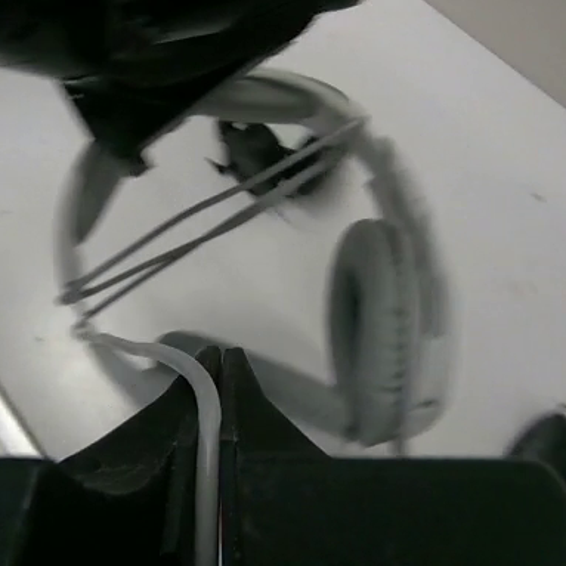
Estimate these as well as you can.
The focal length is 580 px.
To tow the headphones at (389, 312) toward the nearer side edge of the picture, do you pull it right? Return JSON.

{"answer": "yes"}

In photo terms, if a rope tied to the headphones at (389, 312) is pulled leftwards, does the headphones at (389, 312) move away from the centre or toward the centre? Return JSON.

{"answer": "toward the centre"}

